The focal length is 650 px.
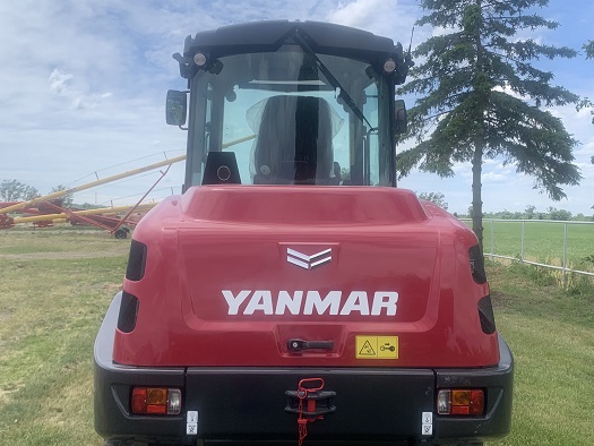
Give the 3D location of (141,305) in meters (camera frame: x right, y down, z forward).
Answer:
(-0.65, 0.34, 2.69)

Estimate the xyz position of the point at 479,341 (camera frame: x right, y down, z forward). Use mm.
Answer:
(778, 505, 2741)

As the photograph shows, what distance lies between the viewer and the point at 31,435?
4630 millimetres

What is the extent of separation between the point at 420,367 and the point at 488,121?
470 inches

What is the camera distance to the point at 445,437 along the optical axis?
2703 mm

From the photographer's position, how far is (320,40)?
3.91 metres

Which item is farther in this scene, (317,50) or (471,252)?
(317,50)

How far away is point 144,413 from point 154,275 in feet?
1.90

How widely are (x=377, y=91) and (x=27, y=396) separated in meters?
4.04

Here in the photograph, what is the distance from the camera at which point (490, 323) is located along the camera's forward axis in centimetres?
281

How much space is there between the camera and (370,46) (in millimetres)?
4004

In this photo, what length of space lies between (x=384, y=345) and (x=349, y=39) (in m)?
2.04

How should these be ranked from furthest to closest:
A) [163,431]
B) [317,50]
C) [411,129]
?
[411,129]
[317,50]
[163,431]

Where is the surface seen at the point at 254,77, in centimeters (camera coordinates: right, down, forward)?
(-27, -90, 408)

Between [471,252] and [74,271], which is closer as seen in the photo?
[471,252]

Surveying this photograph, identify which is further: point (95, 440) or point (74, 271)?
point (74, 271)

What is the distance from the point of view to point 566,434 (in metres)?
4.91

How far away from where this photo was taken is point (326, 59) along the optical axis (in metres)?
3.99

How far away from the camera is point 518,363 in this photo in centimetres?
732

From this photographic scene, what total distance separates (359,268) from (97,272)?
1452 cm

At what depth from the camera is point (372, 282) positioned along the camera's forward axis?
8.87 feet

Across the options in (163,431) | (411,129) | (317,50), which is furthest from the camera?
(411,129)

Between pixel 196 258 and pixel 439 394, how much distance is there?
3.84 ft
